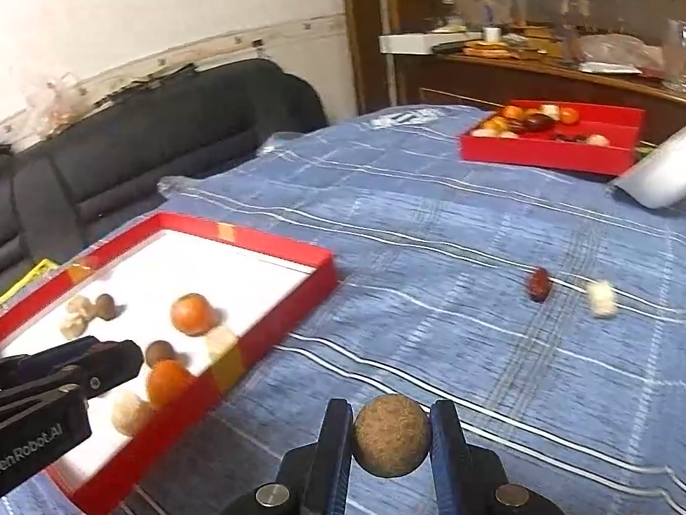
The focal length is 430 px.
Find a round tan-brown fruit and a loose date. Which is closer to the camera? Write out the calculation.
Round tan-brown fruit: pixel (391, 436), depth ~ 10.5 cm
Loose date: pixel (538, 283), depth ~ 31.0 cm
Compare the depths: 10.5 < 31.0
Closer to the camera: round tan-brown fruit
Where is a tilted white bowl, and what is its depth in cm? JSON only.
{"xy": [672, 168], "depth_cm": 34.8}
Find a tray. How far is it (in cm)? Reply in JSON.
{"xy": [280, 259], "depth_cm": 37.7}
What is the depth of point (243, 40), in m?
1.315
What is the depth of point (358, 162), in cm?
57.0
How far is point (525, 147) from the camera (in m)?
0.503
